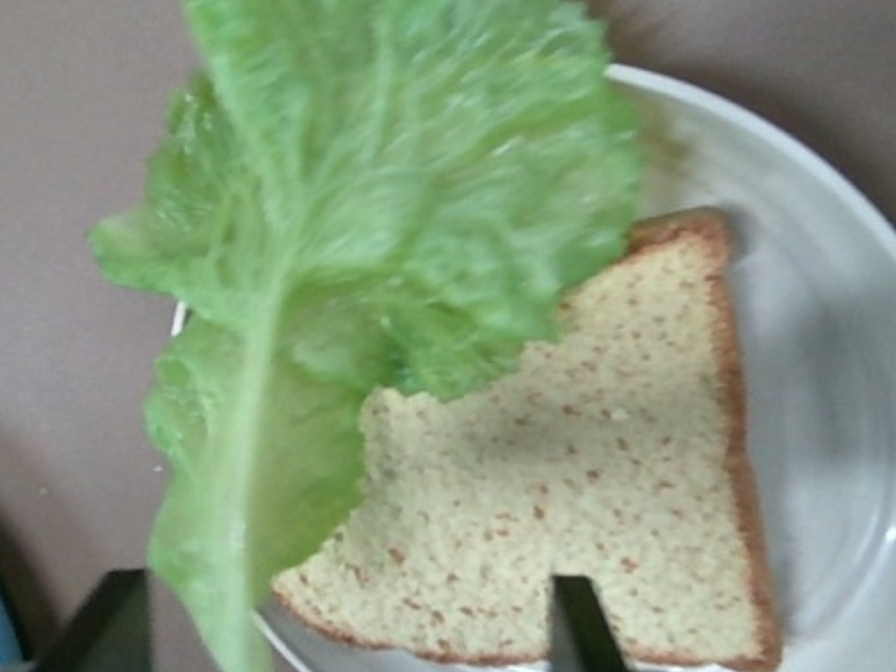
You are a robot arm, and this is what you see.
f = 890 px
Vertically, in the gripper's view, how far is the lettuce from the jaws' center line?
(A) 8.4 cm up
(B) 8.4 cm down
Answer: (A)
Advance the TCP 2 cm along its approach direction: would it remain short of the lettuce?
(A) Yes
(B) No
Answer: (A)
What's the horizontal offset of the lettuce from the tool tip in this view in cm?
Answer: 0.7 cm to the right
